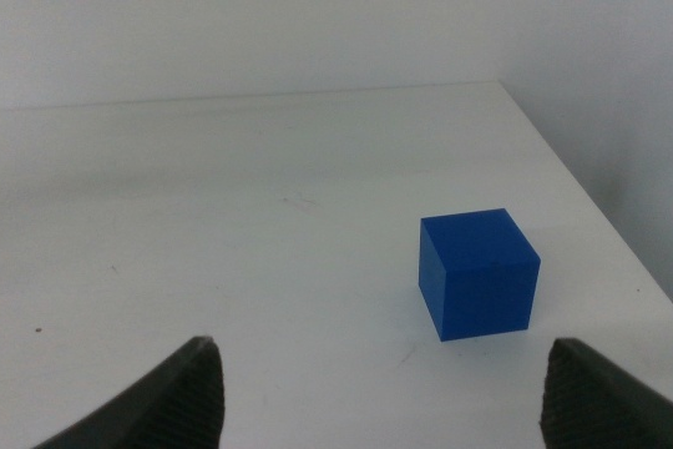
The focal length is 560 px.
1. How far left or right should I steer the arm to line up with the blue cube at pixel (x=477, y=257)?
(a) right: 2 inches (b) left: 2 inches
(a)
